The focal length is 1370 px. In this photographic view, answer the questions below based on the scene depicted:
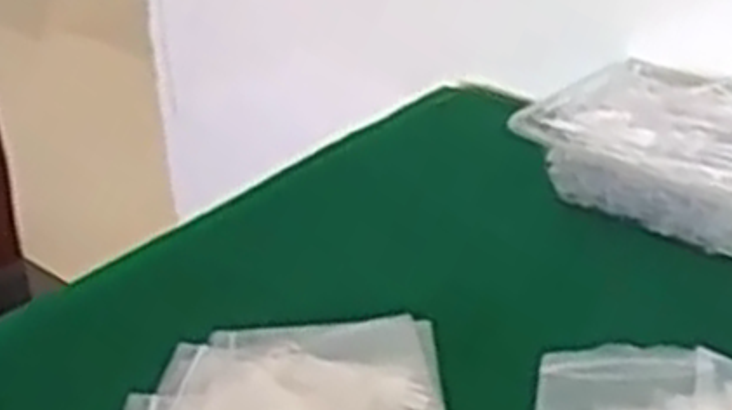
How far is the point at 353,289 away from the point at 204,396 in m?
0.15

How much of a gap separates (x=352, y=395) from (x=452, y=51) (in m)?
0.47

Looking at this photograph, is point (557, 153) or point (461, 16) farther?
point (461, 16)

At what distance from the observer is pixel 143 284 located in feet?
2.58

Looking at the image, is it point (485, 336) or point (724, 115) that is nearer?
point (485, 336)

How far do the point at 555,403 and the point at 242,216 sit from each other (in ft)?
0.89

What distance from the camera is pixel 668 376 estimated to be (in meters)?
0.65

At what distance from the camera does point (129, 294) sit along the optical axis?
775 millimetres

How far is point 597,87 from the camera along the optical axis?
2.837ft

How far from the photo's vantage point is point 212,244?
0.81m

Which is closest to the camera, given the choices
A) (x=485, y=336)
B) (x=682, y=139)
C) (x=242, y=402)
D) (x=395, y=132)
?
(x=242, y=402)

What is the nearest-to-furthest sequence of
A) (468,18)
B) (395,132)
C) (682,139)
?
1. (682,139)
2. (395,132)
3. (468,18)

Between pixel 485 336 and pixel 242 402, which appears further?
pixel 485 336

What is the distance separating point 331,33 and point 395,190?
298 millimetres

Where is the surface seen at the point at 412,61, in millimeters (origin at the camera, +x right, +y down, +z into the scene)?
(37, -114, 1095)

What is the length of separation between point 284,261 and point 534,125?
0.559 ft

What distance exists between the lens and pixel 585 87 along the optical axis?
0.87 meters

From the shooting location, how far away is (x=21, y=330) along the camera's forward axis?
2.450 ft

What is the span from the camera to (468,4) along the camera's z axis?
104.7 centimetres

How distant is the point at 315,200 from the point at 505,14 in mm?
260

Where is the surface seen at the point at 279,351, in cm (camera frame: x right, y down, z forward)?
(-4.4, 7.4, 69.3)

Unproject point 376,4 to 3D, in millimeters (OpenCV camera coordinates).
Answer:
(8, -160, 1098)

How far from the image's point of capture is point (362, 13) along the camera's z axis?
1.11 metres
